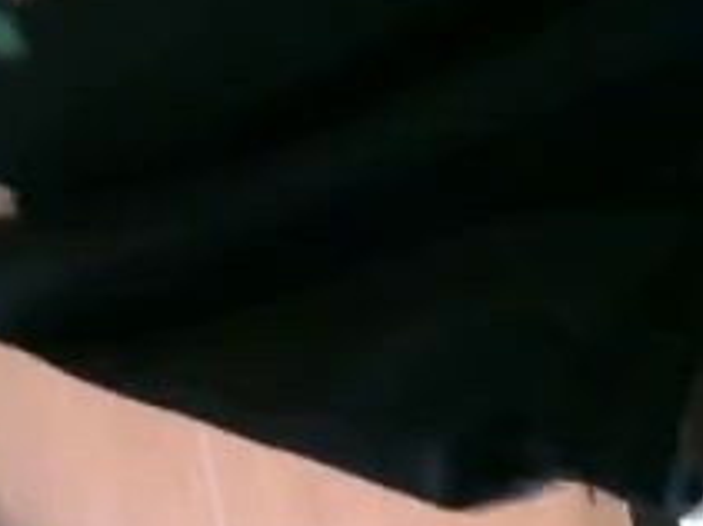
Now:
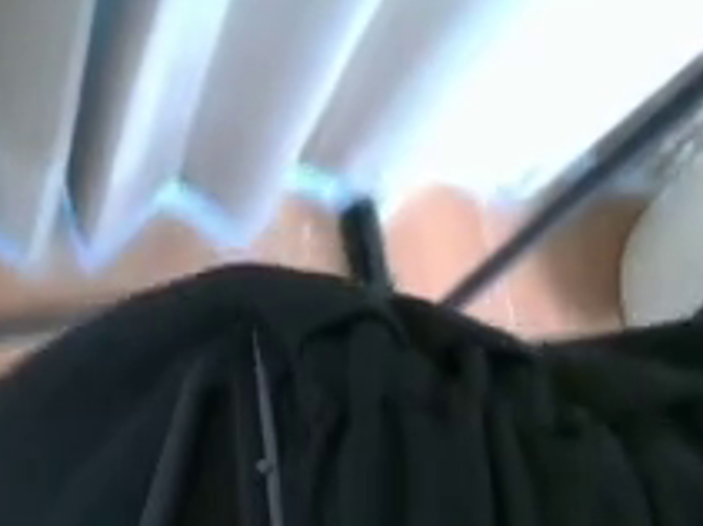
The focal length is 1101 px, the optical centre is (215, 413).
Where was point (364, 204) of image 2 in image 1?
out of view
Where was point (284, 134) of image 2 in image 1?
out of view
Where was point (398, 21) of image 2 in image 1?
out of view
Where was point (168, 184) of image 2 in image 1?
out of view
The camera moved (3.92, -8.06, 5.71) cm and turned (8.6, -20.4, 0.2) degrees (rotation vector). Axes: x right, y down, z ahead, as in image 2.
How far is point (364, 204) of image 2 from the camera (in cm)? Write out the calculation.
Match in image 1: out of view, so can't triangulate
Estimated depth ≈ 137.3 cm
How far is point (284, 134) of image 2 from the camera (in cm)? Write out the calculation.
Match in image 1: out of view, so can't triangulate
Estimated depth ≈ 111.3 cm
